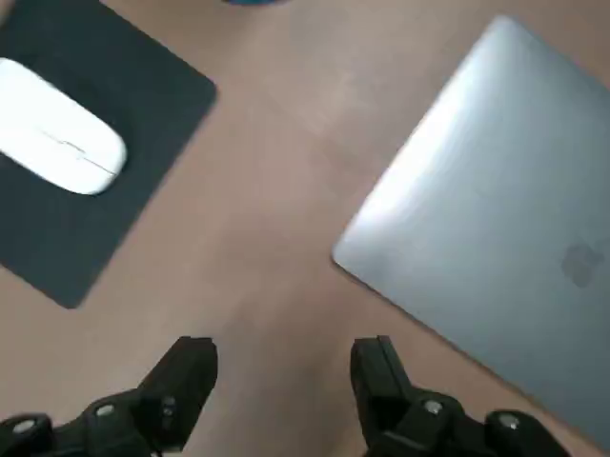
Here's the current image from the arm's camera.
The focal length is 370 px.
What's the depth to the black mouse mat at pixel (57, 238)?
Answer:
11.0in.
Need depth of the closed silver laptop at pixel (496, 238) from the camera.
Answer:
10.7in.
how about point (172, 109), is it farther than 7in from the camera
Answer yes or no.
Answer:
Yes.
Give an estimate of the distance between the bench at pixel (271, 244) and the closed silver laptop at pixel (496, 238).
Answer:
6.6in.
Could you tell me how far apart the black mouse mat at pixel (57, 238) and point (95, 184) really are?
Answer:
2.3in.
I'd like to know the distance between point (488, 125) and point (320, 372).
Answer:
8.8in.
